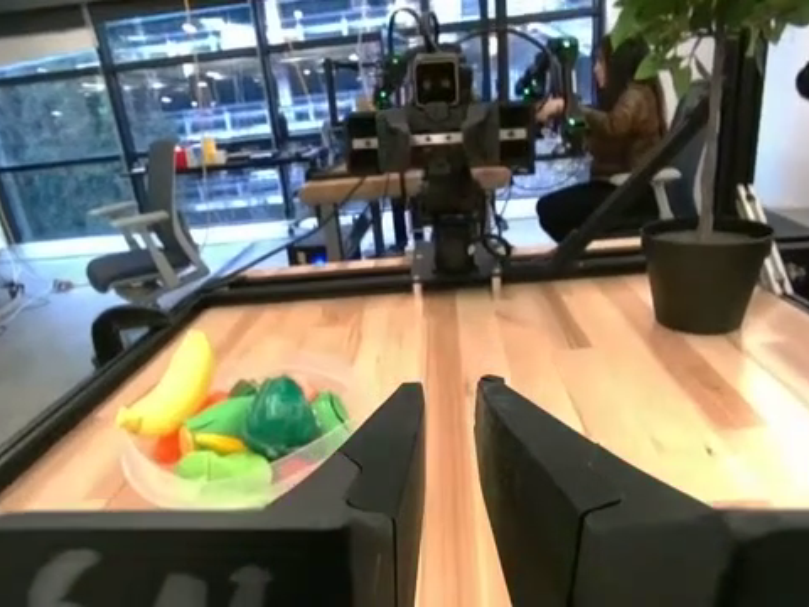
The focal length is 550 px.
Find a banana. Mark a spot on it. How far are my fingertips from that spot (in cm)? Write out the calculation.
Where the fingertips would meet: pixel (445, 405), depth ≈ 11.0 cm
Banana: pixel (159, 412), depth ≈ 38.3 cm
Ahead = object depth - fingertip depth = 38.3 - 11.0 = 27.3 cm
Right of the fingertips ≈ -17.6 cm
Down from the fingertips ≈ 5.3 cm
Straight-line distance = sqrt(ahead^2 + right^2 + down^2) = sqrt(27.3^2 + (-17.6)^2 + 5.3^2) = 32.9 cm
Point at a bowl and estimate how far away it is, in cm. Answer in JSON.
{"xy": [171, 491], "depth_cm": 32.5}
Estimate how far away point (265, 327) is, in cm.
69.2
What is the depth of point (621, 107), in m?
2.12
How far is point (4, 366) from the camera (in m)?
2.87
